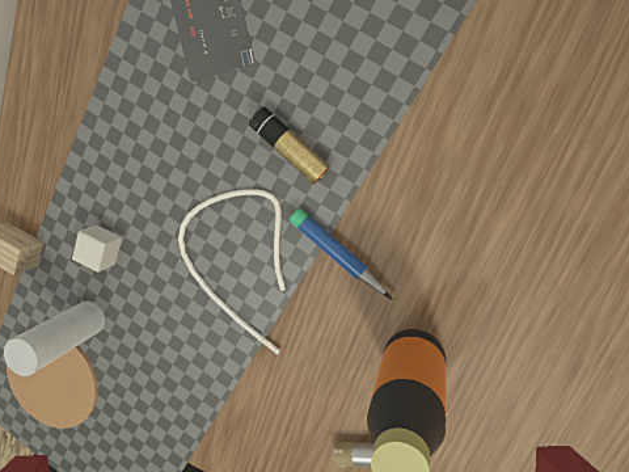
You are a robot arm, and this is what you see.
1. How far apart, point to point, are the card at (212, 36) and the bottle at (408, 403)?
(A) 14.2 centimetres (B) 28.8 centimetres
(B)
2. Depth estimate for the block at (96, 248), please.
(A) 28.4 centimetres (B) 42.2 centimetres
(B)
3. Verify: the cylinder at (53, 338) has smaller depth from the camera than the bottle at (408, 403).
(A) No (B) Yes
(A)
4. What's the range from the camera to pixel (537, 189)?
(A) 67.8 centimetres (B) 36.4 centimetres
(B)
